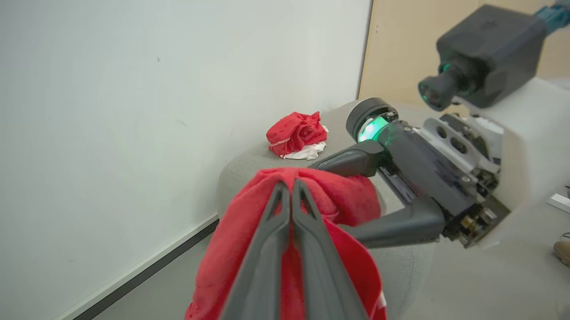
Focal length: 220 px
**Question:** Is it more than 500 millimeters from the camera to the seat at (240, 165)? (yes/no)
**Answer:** Yes

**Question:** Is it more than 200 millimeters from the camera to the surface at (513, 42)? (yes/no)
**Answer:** No

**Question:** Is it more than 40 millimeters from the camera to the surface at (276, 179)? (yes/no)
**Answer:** Yes

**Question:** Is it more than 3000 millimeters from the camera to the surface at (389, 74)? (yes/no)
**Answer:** No

